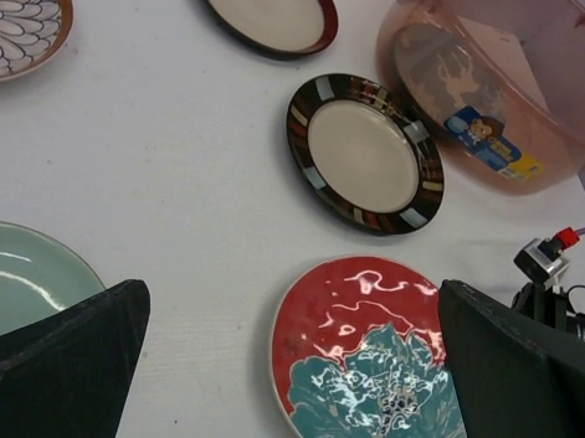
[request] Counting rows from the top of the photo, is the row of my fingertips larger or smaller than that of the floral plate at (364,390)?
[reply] Smaller.
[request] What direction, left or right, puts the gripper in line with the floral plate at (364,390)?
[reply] Right.
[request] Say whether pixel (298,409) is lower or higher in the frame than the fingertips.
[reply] Lower.
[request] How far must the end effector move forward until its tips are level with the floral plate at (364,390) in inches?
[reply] Around 3.6 inches.
